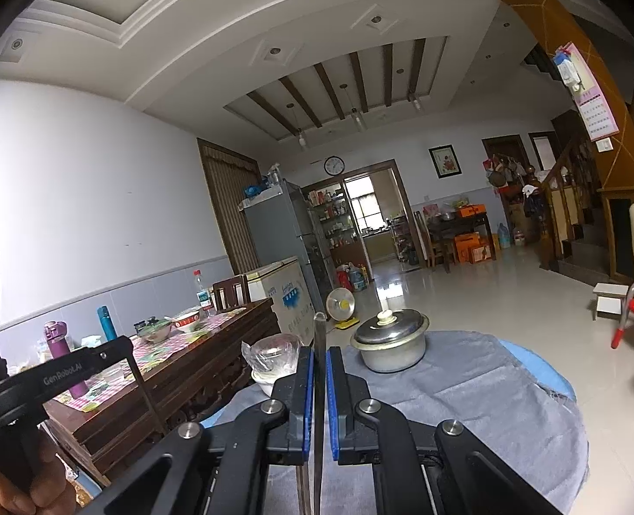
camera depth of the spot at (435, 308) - 2.5 m.
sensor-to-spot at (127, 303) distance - 1.4 m.
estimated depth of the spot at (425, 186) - 4.5 m.
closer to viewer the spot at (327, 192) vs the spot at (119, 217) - The spot at (119, 217).
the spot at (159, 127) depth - 2.1 m.
